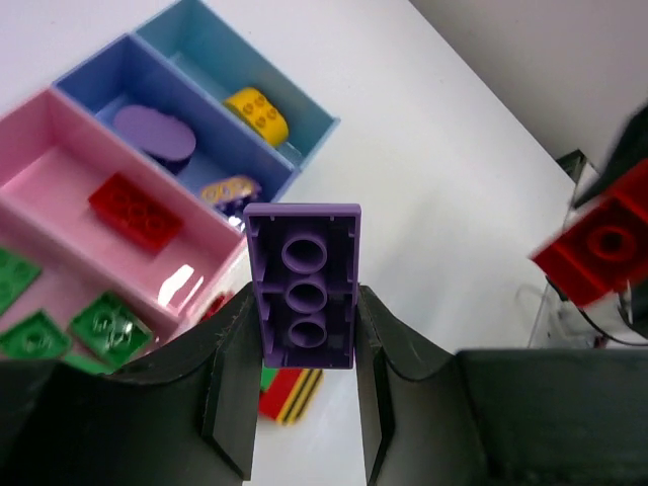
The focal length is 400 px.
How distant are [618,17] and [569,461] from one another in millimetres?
709

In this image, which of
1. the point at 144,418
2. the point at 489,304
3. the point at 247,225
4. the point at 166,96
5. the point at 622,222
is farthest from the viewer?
the point at 489,304

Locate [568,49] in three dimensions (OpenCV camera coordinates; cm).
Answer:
(36.0, -29.1, 58.8)

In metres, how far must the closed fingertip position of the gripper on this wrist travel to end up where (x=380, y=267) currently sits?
0.286

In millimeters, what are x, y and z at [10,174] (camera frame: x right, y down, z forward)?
(-231, -50, 287)

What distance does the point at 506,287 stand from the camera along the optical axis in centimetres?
51.2

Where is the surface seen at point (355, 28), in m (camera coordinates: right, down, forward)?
(0.037, -0.285, 0.524)

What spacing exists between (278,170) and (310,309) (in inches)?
8.79

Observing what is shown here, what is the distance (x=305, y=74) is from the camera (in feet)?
1.508

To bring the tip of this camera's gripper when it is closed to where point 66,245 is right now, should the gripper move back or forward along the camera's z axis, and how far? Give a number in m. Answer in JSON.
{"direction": "forward", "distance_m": 0.090}

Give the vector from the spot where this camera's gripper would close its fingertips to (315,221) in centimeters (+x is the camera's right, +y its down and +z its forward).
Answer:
(0.3, -2.5, -3.0)

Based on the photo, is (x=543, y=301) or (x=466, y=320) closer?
(x=466, y=320)

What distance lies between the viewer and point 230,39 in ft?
1.146

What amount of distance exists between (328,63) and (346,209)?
426mm

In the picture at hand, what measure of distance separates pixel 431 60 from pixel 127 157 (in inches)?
18.63

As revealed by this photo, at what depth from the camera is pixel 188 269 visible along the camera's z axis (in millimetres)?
332

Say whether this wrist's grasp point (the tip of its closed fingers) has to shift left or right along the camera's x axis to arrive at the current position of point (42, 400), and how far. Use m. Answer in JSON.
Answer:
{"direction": "left", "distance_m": 0.020}

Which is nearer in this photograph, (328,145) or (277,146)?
(277,146)

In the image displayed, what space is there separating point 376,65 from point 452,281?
0.978ft

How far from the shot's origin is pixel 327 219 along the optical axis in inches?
4.68

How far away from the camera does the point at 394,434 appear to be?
2.53 inches

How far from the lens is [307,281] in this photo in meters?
0.126

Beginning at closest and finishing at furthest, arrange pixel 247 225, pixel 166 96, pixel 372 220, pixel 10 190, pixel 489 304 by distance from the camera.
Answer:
pixel 247 225 < pixel 10 190 < pixel 166 96 < pixel 372 220 < pixel 489 304

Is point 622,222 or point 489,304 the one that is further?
point 489,304

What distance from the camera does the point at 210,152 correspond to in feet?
1.175

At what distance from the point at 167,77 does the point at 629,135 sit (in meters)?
0.316

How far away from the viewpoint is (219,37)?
1.156 ft
